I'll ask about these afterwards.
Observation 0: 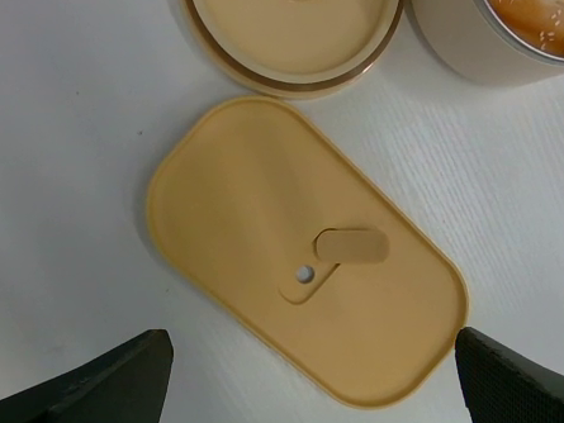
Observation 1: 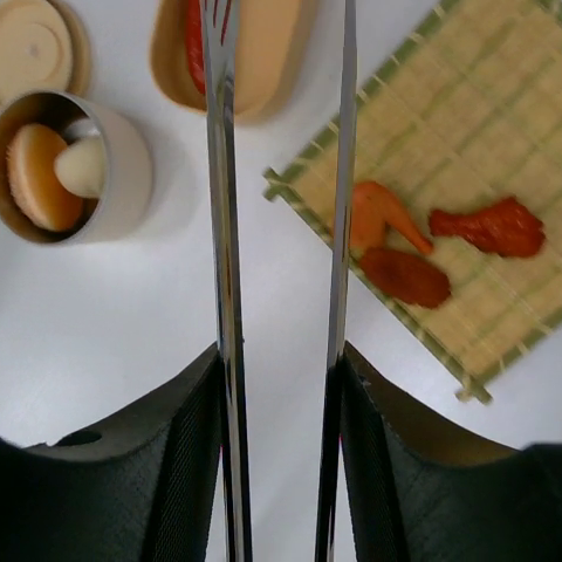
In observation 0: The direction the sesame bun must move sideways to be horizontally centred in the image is left.
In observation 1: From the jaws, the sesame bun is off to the left as seen in the photo.
